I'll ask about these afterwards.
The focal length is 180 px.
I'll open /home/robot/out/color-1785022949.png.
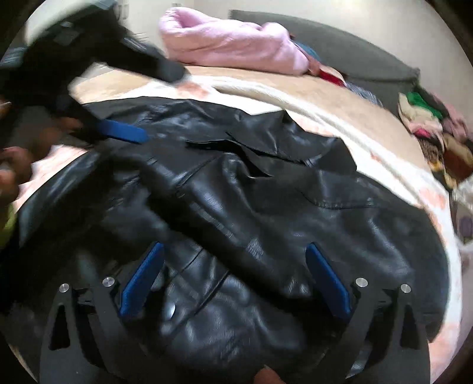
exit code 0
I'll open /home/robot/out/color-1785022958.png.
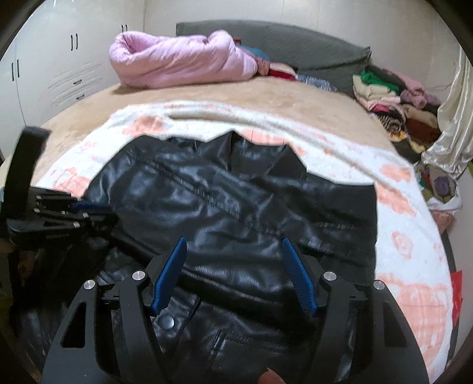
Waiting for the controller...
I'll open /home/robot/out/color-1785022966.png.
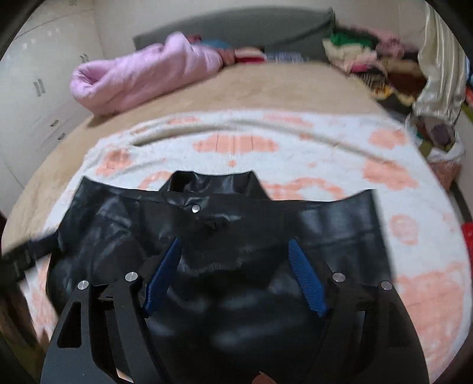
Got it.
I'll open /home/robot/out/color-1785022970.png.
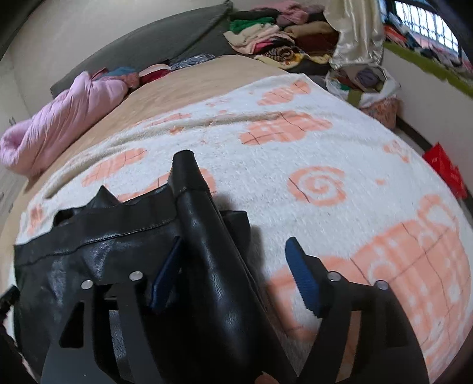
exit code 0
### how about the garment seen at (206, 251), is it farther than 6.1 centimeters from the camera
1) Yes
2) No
1

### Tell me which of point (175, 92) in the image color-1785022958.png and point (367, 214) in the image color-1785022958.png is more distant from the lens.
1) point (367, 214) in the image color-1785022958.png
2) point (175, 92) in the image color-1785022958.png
2

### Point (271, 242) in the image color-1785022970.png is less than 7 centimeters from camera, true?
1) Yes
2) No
2

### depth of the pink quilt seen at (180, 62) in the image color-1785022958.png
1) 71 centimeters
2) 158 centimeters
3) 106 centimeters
1

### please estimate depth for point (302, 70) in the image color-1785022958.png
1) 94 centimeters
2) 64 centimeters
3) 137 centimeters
3

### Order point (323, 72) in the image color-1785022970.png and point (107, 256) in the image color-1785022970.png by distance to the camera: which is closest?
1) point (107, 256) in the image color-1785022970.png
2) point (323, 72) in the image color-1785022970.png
1

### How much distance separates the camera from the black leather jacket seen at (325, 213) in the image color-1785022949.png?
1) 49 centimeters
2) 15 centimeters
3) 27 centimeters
2

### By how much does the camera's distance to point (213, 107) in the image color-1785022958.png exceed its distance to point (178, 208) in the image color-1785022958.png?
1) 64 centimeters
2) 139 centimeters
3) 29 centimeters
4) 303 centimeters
3

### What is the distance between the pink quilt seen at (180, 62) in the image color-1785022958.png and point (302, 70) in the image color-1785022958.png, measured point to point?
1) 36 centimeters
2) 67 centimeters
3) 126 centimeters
3

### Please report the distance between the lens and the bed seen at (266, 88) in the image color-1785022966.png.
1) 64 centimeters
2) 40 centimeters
1

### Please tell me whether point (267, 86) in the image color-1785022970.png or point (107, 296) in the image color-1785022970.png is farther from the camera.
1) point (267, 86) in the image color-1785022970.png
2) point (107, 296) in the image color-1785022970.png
1

